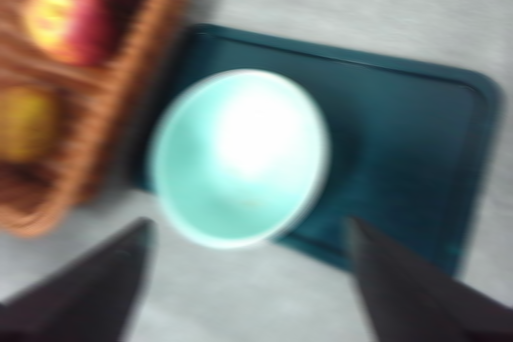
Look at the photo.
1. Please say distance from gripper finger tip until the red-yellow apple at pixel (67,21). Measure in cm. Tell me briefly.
27.6 centimetres, roughly.
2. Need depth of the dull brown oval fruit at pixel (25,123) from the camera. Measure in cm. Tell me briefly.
Roughly 32.4 centimetres.
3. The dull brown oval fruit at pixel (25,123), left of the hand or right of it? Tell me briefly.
left
